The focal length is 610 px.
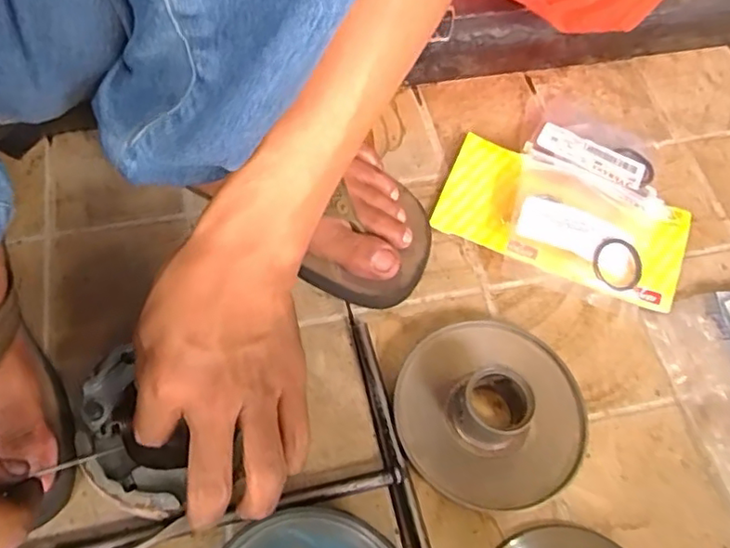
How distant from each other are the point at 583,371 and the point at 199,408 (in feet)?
0.847

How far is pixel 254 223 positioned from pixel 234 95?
9.1 centimetres

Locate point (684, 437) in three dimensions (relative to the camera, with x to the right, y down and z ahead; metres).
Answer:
(0.204, 0.104, 0.405)

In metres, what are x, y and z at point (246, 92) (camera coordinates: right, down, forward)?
(-0.044, -0.068, 0.225)

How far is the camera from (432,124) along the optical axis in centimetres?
50.9

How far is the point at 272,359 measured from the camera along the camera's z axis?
324 mm

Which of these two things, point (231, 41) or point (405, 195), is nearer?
point (231, 41)

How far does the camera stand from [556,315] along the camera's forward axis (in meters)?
0.441

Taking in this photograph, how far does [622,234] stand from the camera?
1.478ft

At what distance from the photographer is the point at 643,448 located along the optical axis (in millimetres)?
402

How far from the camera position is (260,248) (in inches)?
12.47

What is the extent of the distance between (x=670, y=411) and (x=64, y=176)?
461mm

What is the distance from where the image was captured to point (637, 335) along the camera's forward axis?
1.427 ft

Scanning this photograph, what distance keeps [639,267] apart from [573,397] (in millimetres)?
117

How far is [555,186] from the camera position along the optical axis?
0.462m

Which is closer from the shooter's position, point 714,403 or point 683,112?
point 714,403

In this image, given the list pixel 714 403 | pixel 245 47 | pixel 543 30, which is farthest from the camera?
pixel 543 30

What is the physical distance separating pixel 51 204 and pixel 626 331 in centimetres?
42.4

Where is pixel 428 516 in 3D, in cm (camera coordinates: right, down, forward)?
(3.7, 14.3, 36.6)

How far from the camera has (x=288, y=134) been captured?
304 mm

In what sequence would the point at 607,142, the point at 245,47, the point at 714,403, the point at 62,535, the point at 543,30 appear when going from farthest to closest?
1. the point at 543,30
2. the point at 607,142
3. the point at 714,403
4. the point at 62,535
5. the point at 245,47

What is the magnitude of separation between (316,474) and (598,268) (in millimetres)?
244

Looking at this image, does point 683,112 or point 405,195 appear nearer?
point 405,195
